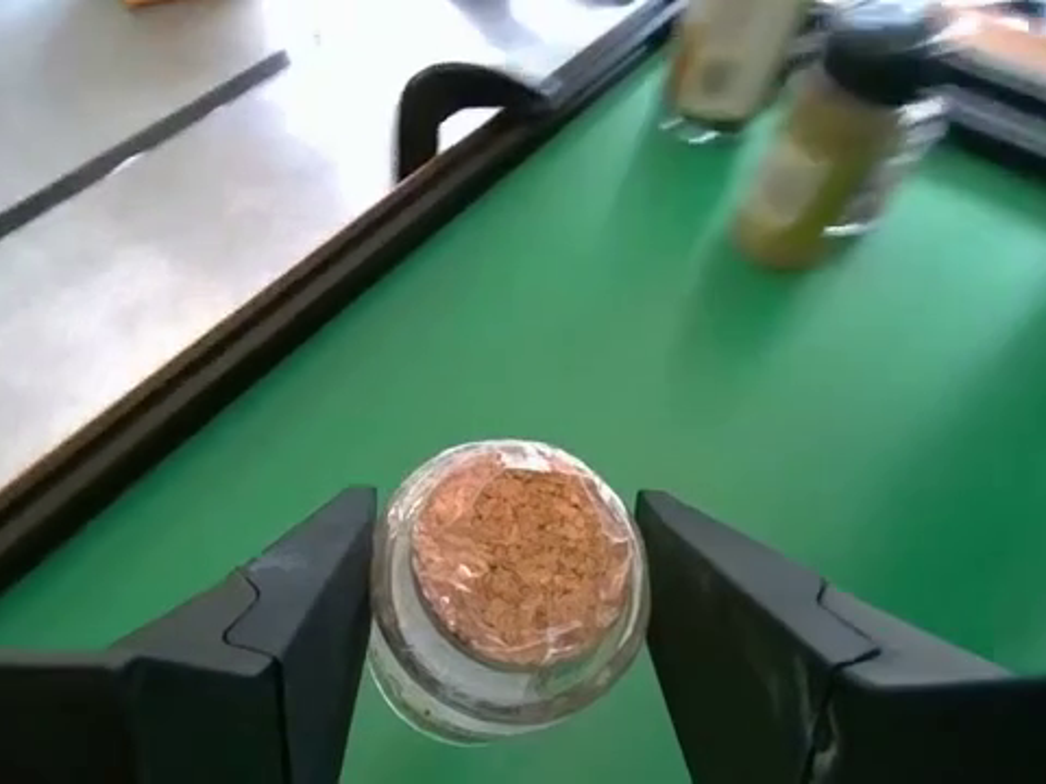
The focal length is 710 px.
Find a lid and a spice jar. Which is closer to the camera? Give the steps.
Lid: at (883, 33), depth ≈ 24.4 cm
Spice jar: at (511, 580), depth ≈ 8.5 cm
Compare the depths: 8.5 < 24.4
Closer: spice jar
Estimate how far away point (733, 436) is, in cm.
27.2
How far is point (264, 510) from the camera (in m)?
0.247
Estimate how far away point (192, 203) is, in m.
1.508
